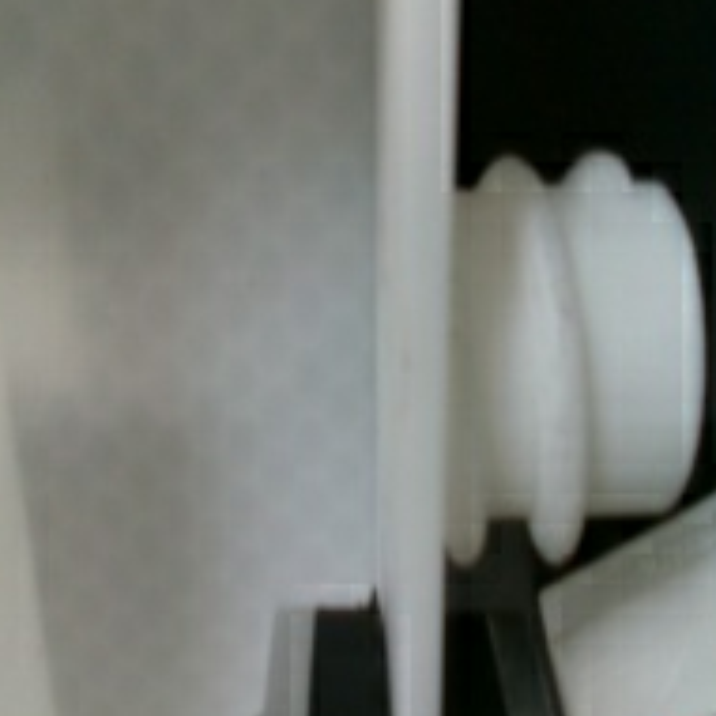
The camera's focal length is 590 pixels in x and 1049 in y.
Pixel (491, 73): more than 4 centimeters from the lens or not?
Answer:
yes
Pixel (503, 118): more than 7 centimeters from the lens or not?
Answer:
yes
Pixel (525, 47): more than 4 centimeters from the lens or not?
Answer:
yes
